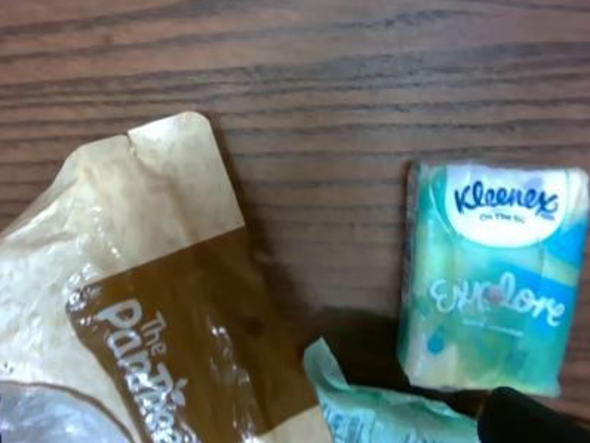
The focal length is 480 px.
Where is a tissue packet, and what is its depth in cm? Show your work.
Pixel: (498, 217)
Endpoints: (487, 387), (500, 168)
Apparent size = √((500 - 487)² + (387 - 168)²) = 219 px
True size ≈ 7.1 cm
Depth = focal length × true size / apparent size = 480 × 7.1 / 219 = 15.6 cm
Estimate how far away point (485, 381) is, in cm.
15.7
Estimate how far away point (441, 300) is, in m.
0.155
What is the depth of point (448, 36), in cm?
16.3
